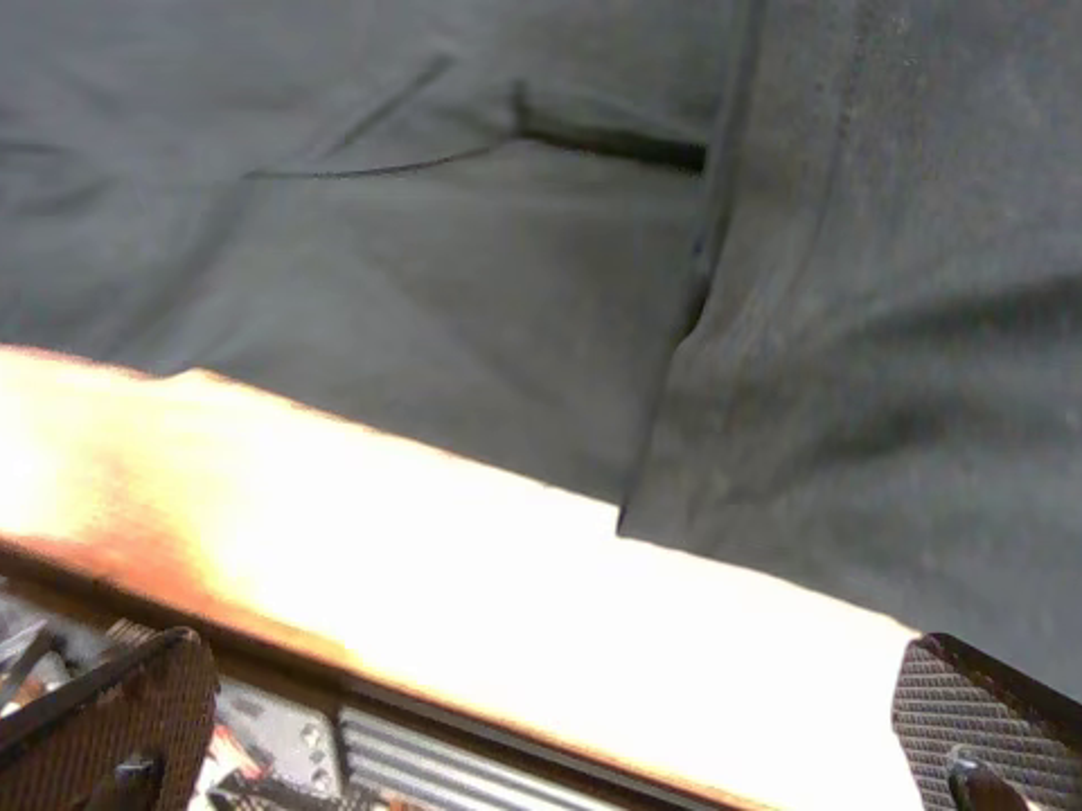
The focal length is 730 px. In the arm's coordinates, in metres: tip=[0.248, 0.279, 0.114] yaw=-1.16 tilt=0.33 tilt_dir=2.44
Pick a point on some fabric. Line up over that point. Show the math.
Fabric: pixel (970, 424)
Spot straight below the gripper: (694, 293)
Gap right in the picture ~ 0.075 m
Gap up in the picture ~ -0.026 m
Picture right, in the arm's axes = (cos(yaw), sin(yaw)) = (cos(-1.16), sin(-1.16)) = (0.399, -0.917)
Picture up, in the arm's axes = (-sin(yaw), cos(yaw)) = (0.917, 0.399)
Move = gap right * picture right + gap up * picture up = 0.075 * (0.399, -0.917) + (-0.026) * (0.917, 0.399) = (0.006, -0.079) m
Target = tip + move = (0.248, 0.279) + (0.006, -0.079) = (0.254, 0.200) m
Length of the move = sqrt(0.006**2 + (-0.079)**2) = 0.079 m
Lined up before the move (within 0.02 m)? 0.079 >= 0.02, so no
